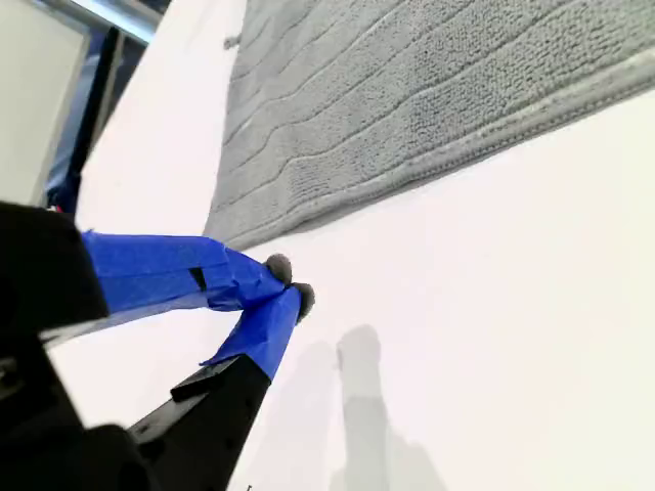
1. Does pixel <550, 157> lie beyond 20cm of the camera?
nope
2. distance camera the towel at <430, 93>
I need it in centimetres. Leave out the unit.
15.9
3. In terms of distance from the camera, does pixel <641, 254> exceed pixel <173, 203>?
nope
4. Would you say pixel <535, 92> is behind pixel <274, 152>, depth-wise, from the camera's view?
nope
5. What is the depth value of pixel <277, 71>, in centimetres? Leave out the unit.
25.5
6. Next, the distance between the towel at <430, 93> and pixel <173, 203>. I need it in centimetres. Leave out the unit.
24.3
7. How far does the camera sit from pixel <482, 122>, in centimetres? Leave out the unit.
14.0
8. what is distance between pixel <277, 71> and pixel <641, 254>
I need it in centimetres. Leave out the unit.
20.7
